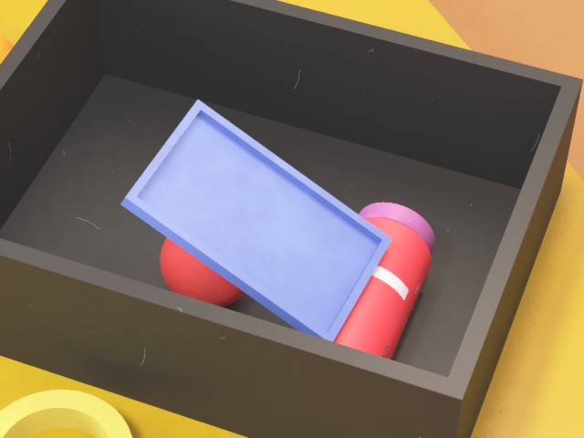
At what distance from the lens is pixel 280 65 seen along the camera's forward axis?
1.208 metres

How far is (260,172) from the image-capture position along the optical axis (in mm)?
1066

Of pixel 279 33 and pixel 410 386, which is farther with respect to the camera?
pixel 279 33

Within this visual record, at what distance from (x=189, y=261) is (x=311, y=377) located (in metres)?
0.151

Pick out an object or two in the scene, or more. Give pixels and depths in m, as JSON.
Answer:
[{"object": "tray", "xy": [258, 223], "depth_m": 1.046}]

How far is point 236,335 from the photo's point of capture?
0.977 m

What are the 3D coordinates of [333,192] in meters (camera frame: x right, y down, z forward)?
(0.032, -0.021, 1.207)

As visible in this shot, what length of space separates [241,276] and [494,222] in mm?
258

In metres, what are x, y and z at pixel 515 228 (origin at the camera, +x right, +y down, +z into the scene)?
(0.148, 0.006, 1.028)

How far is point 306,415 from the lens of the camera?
3.327ft

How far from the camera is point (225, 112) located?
4.145 feet

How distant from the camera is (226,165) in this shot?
3.469ft

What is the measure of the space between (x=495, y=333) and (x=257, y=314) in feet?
0.621

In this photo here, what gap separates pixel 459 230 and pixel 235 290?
192mm

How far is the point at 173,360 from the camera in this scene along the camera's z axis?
102.6cm

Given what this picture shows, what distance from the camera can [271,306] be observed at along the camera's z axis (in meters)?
1.018

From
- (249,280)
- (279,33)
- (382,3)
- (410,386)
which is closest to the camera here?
(410,386)

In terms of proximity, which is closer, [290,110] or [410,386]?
[410,386]
